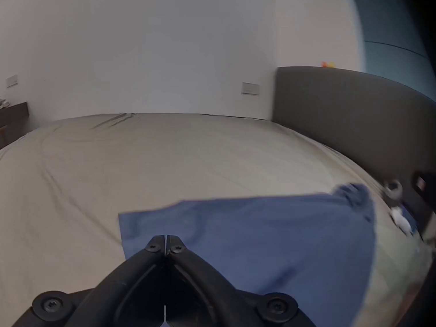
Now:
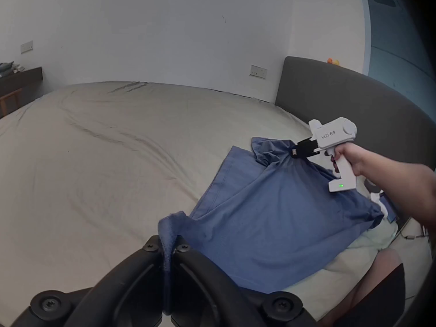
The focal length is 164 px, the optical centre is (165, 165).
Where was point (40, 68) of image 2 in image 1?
[25, 104]
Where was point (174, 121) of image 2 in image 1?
[157, 162]
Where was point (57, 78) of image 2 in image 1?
[43, 114]
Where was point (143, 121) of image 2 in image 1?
[120, 166]
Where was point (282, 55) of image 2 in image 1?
[272, 66]
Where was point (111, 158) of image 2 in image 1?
[70, 227]
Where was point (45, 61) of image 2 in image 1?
[30, 96]
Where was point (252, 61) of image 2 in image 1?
[243, 78]
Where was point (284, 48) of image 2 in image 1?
[272, 59]
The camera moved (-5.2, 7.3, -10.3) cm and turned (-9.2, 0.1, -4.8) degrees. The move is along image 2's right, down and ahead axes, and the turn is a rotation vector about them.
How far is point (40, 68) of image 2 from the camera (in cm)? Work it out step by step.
In image 1: (25, 104)
Lens distortion: too large to triangulate
Depth ≈ 106.5 cm
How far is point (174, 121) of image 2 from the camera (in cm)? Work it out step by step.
In image 1: (157, 162)
Lens distortion: small
Without the rotation = (157, 162) rotated by (9.2, -0.1, 4.8) degrees = (158, 135)
Disparity in x = 158 - 174 = -16 px
Pixels from centre = 158 - 165 = -7 px
Depth = (focal length * move right - pixels from centre * move ahead) / disparity = (164 * (-5.2) - (-7) * (-10.3)) / (-16) = (-852.8 - 72.1) / (-16) = -924.9 / (-16) = 57.8 cm
